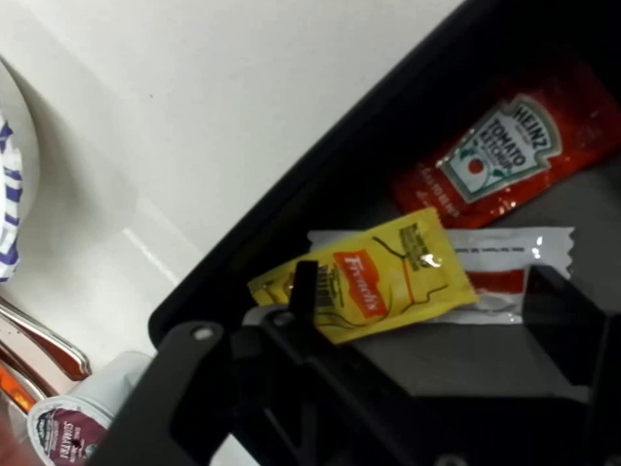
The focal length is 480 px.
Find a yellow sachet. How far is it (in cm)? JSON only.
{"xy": [393, 282], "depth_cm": 15.8}
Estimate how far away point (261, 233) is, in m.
0.140
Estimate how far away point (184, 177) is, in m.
0.201
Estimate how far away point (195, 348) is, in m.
0.107
